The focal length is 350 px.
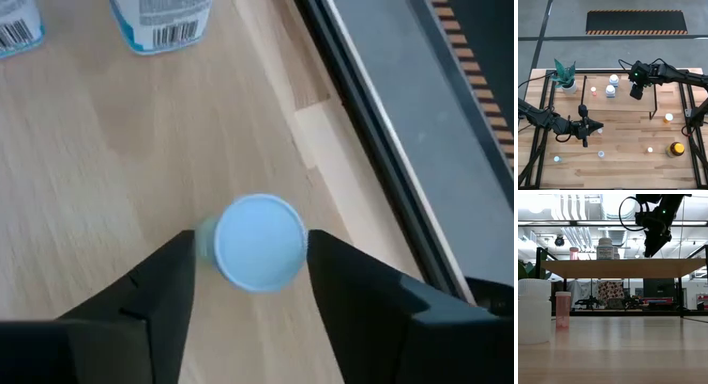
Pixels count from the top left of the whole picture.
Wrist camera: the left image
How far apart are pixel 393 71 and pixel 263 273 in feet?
4.681

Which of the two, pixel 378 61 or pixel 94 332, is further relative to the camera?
pixel 378 61

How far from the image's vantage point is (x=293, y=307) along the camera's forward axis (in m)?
0.165

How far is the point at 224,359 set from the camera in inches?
5.98

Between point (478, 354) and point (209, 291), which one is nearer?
point (478, 354)

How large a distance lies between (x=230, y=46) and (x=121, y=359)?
155 mm

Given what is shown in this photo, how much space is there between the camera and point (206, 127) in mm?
162

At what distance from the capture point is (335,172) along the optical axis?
1.092ft

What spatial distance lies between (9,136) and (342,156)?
272 mm

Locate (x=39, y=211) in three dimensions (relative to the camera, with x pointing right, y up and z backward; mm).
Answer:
(-90, -8, -137)

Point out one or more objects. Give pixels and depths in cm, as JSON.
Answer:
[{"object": "tiny pale-capped bottle", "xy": [259, 240], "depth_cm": 9.9}]

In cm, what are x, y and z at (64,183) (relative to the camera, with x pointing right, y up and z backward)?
(-8.1, 0.3, -14.1)

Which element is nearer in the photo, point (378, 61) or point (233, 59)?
point (233, 59)

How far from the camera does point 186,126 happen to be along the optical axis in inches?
6.26

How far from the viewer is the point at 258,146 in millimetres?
168

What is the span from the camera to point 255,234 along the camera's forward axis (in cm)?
9.9

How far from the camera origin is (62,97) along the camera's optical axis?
0.145 metres
